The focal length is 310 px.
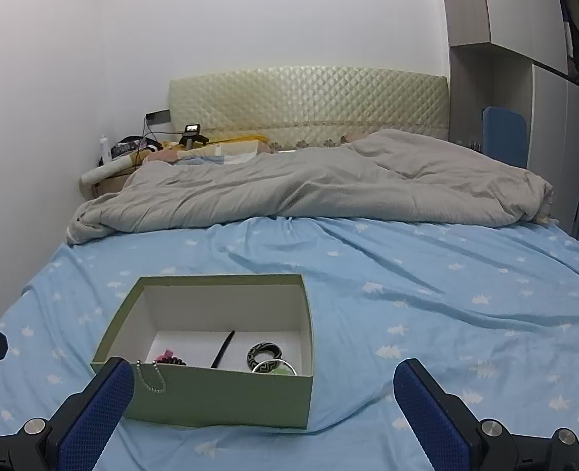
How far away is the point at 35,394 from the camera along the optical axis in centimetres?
30.7

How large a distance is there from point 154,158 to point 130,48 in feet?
2.94

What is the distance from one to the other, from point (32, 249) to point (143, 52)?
138.2 centimetres

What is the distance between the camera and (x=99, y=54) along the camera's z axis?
4.867 feet

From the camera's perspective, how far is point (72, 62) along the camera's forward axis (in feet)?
3.99

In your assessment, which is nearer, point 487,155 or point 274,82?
point 487,155

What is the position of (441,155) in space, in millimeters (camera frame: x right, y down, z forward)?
(592, -322, 1091)

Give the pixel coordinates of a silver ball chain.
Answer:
(153, 377)

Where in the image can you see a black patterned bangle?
(265, 354)

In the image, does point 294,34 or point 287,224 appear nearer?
point 287,224

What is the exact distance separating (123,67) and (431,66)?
1976 millimetres

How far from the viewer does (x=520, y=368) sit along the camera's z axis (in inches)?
13.59

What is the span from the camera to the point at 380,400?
13.19 inches

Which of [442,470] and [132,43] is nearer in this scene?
[442,470]

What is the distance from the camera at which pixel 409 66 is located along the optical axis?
5.538 ft

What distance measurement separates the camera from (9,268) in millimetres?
874

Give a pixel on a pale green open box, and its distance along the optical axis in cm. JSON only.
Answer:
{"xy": [223, 399], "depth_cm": 28.1}

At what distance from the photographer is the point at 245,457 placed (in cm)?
27.2

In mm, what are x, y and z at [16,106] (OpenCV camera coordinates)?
(-1127, -604, 863)

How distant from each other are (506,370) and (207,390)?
1.367 ft
